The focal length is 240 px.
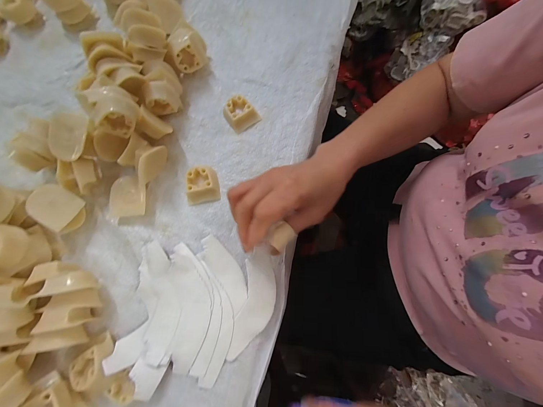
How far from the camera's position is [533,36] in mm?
194

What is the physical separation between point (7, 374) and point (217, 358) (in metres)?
0.16

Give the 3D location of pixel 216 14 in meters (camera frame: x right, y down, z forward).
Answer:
(-0.081, -0.279, 0.358)

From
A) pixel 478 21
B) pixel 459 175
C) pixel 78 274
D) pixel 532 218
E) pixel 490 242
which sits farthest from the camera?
pixel 478 21

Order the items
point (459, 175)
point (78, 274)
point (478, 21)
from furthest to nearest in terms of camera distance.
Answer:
point (478, 21)
point (459, 175)
point (78, 274)

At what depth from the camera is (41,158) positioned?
26.3 centimetres

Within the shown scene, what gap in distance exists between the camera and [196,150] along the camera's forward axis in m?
0.31

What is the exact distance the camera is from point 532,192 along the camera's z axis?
0.17 meters

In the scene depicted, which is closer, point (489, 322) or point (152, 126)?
point (489, 322)

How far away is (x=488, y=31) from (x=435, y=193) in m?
0.16

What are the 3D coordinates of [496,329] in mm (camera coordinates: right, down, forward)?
(170, 95, 183)

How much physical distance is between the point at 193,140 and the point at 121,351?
242mm

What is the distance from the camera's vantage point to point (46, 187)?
25.6 centimetres

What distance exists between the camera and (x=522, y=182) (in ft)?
0.60

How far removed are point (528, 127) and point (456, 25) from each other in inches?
40.44

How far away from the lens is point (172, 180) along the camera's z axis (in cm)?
29.5

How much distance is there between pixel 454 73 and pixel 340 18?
19.9 cm

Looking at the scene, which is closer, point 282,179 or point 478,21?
point 282,179

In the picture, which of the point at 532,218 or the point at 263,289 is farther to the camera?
the point at 263,289

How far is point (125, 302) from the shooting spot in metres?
0.26

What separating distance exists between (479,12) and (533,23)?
0.98 metres

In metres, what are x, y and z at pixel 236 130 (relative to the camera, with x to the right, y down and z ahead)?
(-0.045, -0.093, 0.310)

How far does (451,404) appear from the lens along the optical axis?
26.99 inches
